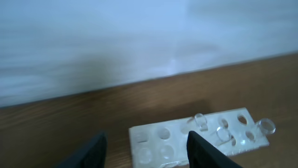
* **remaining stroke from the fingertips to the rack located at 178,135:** 8.3 centimetres.
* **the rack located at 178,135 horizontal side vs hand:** Right.
